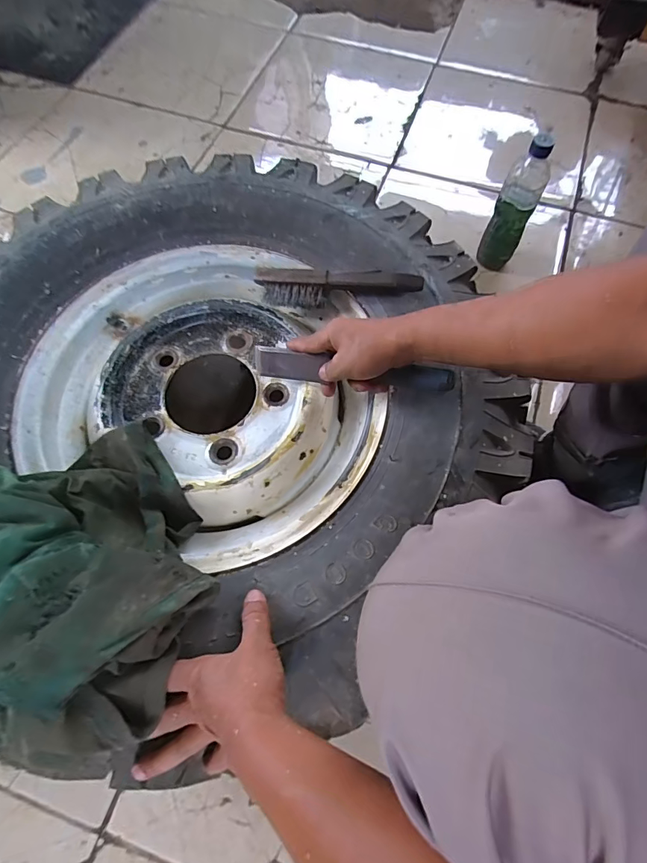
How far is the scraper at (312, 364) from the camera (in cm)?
48.1
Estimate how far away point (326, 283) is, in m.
0.521
